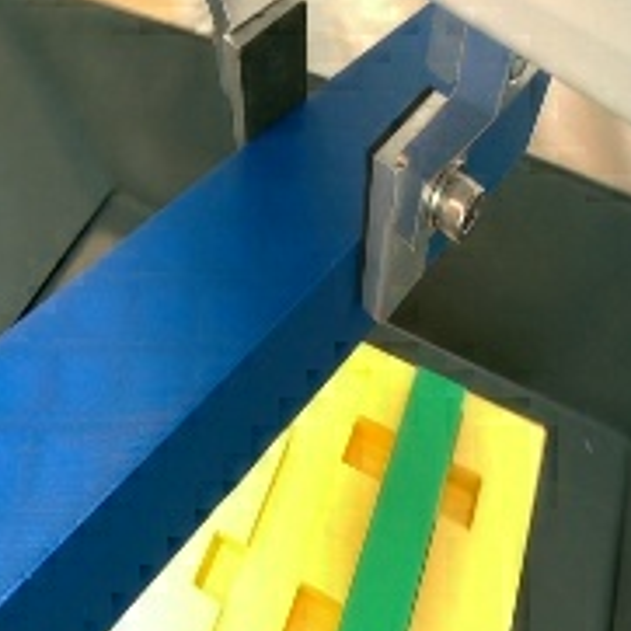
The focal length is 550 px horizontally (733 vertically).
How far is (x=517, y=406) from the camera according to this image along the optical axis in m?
0.47

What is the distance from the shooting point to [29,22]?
51.2 cm

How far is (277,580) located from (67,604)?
28.2 cm

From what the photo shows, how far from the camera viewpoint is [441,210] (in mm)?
111

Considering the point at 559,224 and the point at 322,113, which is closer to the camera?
the point at 322,113

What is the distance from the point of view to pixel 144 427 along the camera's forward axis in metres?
0.10

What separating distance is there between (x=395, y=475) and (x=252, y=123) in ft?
0.84

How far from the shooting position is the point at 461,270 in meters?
0.45

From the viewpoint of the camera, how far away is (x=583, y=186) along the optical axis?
378 millimetres

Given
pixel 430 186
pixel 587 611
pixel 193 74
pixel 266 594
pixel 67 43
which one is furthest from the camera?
pixel 67 43

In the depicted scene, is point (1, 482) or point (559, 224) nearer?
point (1, 482)

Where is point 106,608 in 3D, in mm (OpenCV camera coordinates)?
(-40, 42, 100)

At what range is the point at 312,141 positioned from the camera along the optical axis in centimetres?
13.9

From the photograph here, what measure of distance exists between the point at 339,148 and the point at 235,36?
3.2 centimetres

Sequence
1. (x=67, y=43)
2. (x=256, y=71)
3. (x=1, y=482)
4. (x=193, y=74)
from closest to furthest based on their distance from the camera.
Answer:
(x=1, y=482)
(x=256, y=71)
(x=193, y=74)
(x=67, y=43)

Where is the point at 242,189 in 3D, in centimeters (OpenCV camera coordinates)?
(-1.7, -2.2, 12.9)

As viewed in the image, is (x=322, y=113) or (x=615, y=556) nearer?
(x=322, y=113)

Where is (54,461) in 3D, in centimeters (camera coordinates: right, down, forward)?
(-4.5, 1.9, 9.1)

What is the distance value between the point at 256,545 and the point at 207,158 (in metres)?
0.28

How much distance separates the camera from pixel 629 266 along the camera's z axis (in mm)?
389

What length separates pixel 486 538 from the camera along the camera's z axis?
14.30 inches

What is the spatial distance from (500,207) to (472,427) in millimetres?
124

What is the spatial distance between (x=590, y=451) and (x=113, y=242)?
470mm
